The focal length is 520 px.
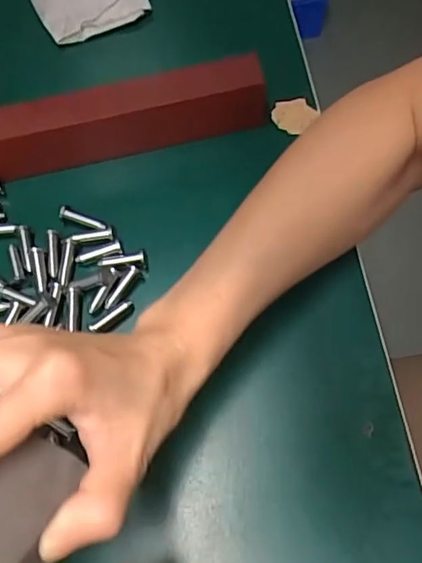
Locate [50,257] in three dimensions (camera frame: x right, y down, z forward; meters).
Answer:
(-0.100, -0.014, 0.328)

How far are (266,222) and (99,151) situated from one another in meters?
0.143

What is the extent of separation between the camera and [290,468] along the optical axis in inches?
10.61

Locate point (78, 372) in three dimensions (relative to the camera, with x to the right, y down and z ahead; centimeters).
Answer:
(-5.1, 3.5, 19.7)

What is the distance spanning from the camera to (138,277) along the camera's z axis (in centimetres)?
31.8

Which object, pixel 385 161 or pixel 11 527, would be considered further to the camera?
pixel 385 161

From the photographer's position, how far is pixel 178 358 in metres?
0.239

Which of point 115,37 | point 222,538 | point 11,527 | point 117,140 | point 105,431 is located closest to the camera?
point 11,527

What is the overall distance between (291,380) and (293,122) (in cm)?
18.0

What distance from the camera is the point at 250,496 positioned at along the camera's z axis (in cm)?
26.4

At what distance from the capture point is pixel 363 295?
0.306 metres

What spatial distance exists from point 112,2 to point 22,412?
1.124ft

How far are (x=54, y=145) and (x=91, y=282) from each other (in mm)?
96

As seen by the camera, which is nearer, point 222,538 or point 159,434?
point 159,434

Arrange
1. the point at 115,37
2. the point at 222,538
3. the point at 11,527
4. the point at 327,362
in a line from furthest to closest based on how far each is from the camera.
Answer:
the point at 115,37, the point at 327,362, the point at 222,538, the point at 11,527

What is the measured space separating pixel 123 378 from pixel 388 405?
0.152 meters

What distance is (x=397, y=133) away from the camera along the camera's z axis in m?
0.278

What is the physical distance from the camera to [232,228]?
10.88 inches

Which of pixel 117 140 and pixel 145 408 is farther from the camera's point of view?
pixel 117 140

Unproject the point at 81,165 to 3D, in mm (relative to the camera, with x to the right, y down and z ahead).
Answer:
(-87, -77, 363)

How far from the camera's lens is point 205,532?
0.850 feet

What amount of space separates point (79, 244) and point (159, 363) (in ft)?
0.439

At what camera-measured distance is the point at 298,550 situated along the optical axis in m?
0.251
